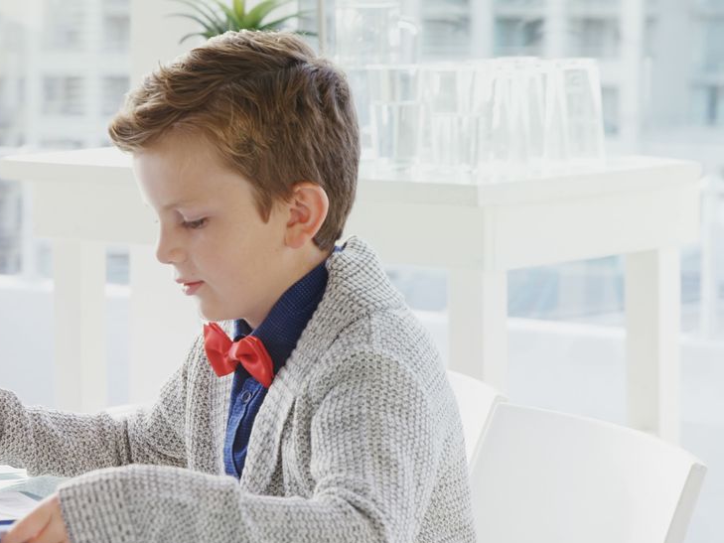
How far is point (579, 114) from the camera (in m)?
2.98
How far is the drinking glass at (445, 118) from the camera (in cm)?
287.3
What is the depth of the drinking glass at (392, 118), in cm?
293.5
